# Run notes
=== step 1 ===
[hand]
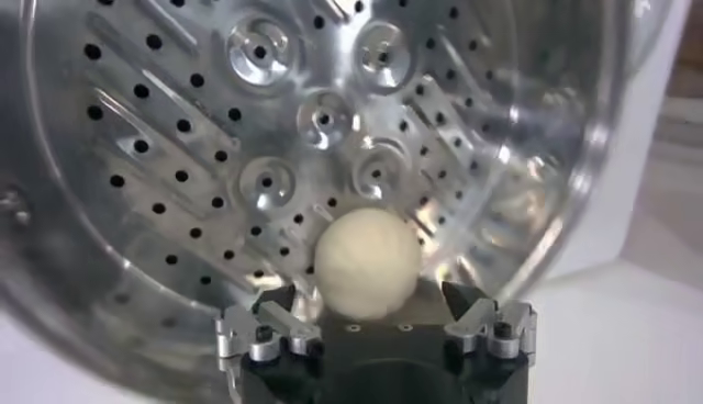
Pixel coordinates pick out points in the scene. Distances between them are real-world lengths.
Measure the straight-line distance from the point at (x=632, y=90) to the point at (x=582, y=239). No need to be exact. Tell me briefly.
~22 cm

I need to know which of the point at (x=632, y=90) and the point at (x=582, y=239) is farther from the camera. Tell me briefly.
The point at (x=582, y=239), I'd say.

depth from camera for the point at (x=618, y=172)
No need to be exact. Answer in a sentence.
I'd estimate 54 cm.

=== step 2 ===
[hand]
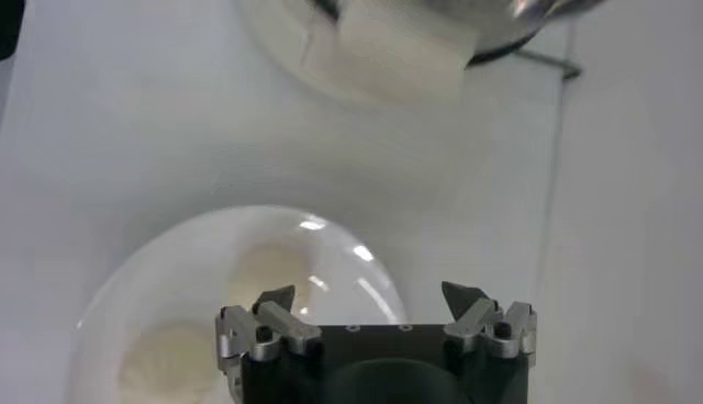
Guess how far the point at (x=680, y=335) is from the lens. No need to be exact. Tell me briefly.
54 cm or so.

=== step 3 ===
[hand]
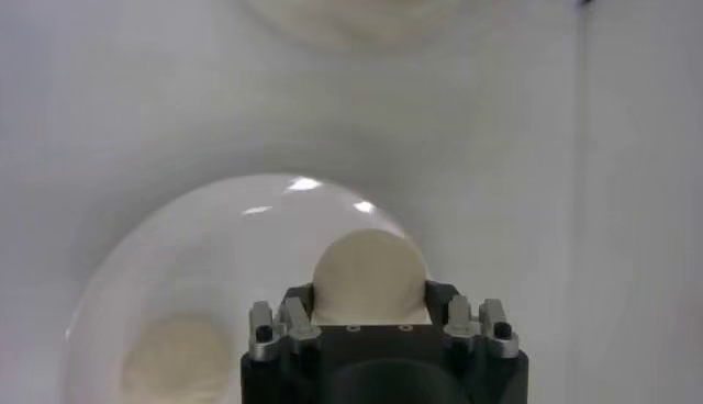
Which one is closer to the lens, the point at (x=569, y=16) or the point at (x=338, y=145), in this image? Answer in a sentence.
Pretty sure it's the point at (x=338, y=145).

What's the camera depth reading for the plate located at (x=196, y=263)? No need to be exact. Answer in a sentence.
It's roughly 28 cm from the lens.

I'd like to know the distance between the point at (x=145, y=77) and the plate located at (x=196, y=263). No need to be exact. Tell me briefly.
Estimated: 15 cm.

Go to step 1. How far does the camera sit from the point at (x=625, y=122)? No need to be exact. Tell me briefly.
Around 51 cm.

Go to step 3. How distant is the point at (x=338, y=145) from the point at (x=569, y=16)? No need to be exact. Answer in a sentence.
My estimate is 30 cm.

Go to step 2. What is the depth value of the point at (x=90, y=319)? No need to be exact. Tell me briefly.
31 cm from the camera.

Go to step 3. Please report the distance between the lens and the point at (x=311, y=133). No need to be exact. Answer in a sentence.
The camera is 31 cm from the point at (x=311, y=133).

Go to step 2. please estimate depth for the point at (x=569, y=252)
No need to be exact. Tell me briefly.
Estimated at 48 cm.

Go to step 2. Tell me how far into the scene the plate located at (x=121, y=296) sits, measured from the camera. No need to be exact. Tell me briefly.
Around 32 cm.

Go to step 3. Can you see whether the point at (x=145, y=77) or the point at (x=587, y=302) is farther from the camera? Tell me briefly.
The point at (x=587, y=302), I'd say.

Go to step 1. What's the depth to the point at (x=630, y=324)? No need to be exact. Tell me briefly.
52 cm, roughly.

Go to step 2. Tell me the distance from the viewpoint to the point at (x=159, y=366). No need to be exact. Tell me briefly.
Estimated at 33 cm.

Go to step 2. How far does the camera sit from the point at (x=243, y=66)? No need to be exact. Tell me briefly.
About 37 cm from the camera.

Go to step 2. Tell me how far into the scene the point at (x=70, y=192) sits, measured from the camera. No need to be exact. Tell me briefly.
Maybe 31 cm.

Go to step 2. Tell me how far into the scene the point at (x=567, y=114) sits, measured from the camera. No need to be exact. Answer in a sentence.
That's 50 cm.

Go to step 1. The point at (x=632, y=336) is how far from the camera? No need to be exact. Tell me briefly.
About 50 cm from the camera.

